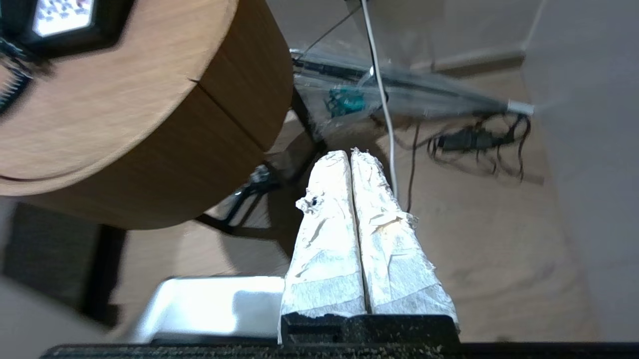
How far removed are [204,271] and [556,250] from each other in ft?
2.786

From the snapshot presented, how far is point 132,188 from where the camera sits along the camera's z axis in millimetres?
322

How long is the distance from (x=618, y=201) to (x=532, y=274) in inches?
9.46

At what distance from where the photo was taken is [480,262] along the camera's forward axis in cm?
69.0

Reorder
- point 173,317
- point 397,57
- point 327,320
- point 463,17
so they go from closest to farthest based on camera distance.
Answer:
point 327,320, point 173,317, point 463,17, point 397,57

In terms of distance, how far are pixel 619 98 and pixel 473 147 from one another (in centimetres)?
32.4

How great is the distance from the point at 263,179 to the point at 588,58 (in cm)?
73.0

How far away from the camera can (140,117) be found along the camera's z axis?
29.5 centimetres

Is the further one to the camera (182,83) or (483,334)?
(483,334)

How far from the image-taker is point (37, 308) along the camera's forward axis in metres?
0.732

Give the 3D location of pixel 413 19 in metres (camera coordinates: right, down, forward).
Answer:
(0.206, -0.352, 0.682)

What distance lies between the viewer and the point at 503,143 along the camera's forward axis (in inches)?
29.38

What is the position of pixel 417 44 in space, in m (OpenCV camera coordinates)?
(0.235, -0.327, 0.750)

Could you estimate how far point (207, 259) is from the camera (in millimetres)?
890

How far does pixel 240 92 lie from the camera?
1.129ft

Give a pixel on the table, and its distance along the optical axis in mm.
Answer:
[125,109], 305 mm

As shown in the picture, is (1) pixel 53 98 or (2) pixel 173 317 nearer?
(1) pixel 53 98

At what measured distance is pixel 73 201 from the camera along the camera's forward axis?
31.7 centimetres
